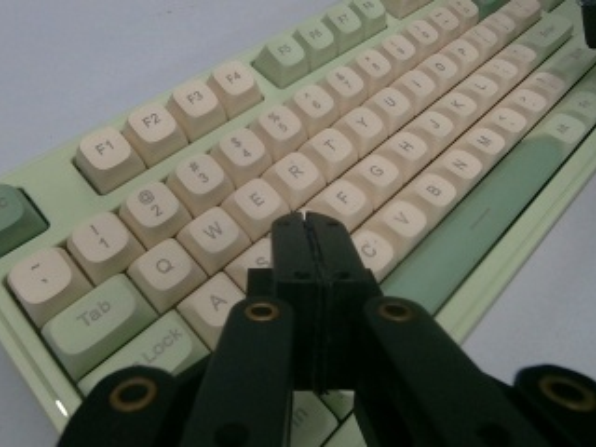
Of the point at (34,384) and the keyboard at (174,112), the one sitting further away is the keyboard at (174,112).
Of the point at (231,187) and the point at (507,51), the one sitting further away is the point at (507,51).
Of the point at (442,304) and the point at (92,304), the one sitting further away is the point at (442,304).
